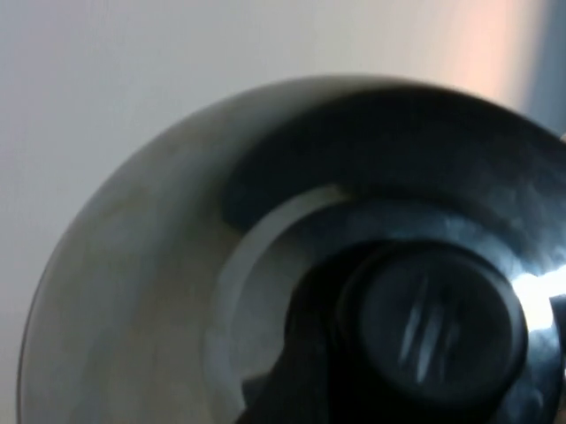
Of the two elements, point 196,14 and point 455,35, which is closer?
point 196,14

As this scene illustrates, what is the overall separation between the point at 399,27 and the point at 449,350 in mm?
481

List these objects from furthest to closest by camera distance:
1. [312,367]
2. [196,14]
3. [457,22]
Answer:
[457,22] > [196,14] > [312,367]

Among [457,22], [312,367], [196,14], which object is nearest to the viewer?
[312,367]

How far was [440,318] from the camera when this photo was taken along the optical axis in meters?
0.09

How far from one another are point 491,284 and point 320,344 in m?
0.03

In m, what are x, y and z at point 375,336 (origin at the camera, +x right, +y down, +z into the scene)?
(0.016, 0.020, 0.090)

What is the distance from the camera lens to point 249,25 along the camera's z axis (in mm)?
450

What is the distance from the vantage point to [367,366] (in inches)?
3.50

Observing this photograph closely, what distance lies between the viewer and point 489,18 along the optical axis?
0.56m

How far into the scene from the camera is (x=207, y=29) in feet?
1.43

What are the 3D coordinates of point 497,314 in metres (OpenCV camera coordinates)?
(0.037, 0.016, 0.092)

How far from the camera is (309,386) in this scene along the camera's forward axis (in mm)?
82

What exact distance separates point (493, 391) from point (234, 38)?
0.41 meters

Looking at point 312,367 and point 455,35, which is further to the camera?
point 455,35

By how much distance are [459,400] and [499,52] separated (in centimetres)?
57.0

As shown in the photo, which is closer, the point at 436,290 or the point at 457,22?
the point at 436,290

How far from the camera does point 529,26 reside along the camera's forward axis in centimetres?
58.7

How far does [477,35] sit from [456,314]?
1.771ft

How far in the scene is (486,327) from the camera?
0.09m

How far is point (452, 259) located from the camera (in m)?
0.10

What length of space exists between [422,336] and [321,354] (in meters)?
0.02

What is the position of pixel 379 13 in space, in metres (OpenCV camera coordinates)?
(0.094, -0.193, 0.504)
